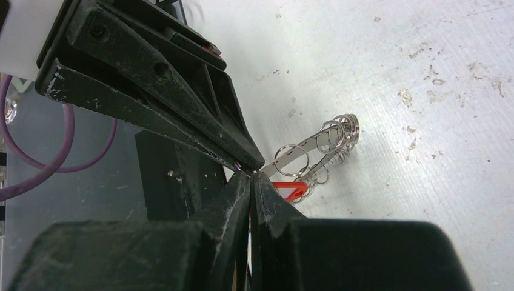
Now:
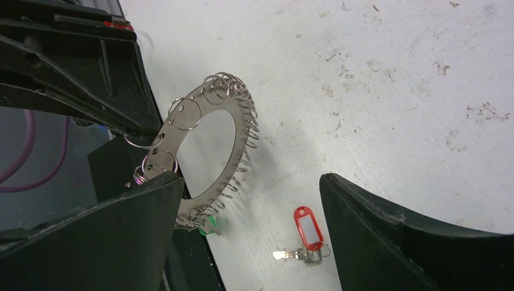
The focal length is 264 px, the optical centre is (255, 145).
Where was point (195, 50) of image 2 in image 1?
[248, 27]
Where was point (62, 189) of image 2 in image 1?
[112, 165]
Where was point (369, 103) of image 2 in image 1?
[460, 122]
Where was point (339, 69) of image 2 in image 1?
[425, 70]
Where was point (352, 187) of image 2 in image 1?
on the gripper
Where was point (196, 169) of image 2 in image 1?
hidden
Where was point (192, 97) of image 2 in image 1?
moved
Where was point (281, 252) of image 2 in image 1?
hidden
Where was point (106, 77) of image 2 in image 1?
moved
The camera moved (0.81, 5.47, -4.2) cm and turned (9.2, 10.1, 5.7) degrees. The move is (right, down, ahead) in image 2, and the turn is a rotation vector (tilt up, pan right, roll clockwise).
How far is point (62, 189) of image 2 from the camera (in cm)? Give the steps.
Match in image 1: (112, 165)
Lens distortion: small
Corrected for the turn = (112, 165) rotated by (-9.2, -10.1, -5.7) degrees = (44, 233)
Disparity in y = 233 - 189 = 44 px
Pixels from centre = 233 - 145 = 88 px
Depth = (focal length * move down - pixels from centre * move ahead) / disparity = (264 * 5.47 - 88 * (-4.2)) / 44 = (1444.08 - (-369.6)) / 44 = 1813.68 / 44 = 41.2 cm
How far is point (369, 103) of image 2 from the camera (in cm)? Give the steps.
Match in image 1: (460, 122)
Lens distortion: small
Corrected for the turn = (460, 122) rotated by (-9.2, -10.1, -5.7) degrees = (392, 149)
Disparity in y = 149 - 103 = 46 px
Pixels from centre = 149 - 145 = 4 px
Depth = (focal length * move down - pixels from centre * move ahead) / disparity = (264 * 5.47 - 4 * (-4.2)) / 46 = (1444.08 - (-16.8)) / 46 = 1460.88 / 46 = 31.8 cm
